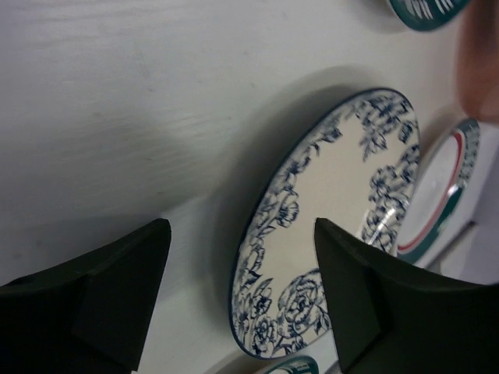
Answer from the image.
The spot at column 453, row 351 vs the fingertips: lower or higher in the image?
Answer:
In the image, the spot at column 453, row 351 appears lower than the fingertips.
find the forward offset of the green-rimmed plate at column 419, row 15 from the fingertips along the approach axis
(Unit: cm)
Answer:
I'd say 12.7 centimetres.
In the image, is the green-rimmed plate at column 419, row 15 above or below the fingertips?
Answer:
The green-rimmed plate at column 419, row 15 appears above the fingertips in the image.
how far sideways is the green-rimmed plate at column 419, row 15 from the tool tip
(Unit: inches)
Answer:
Just about 4.5 inches to the right.
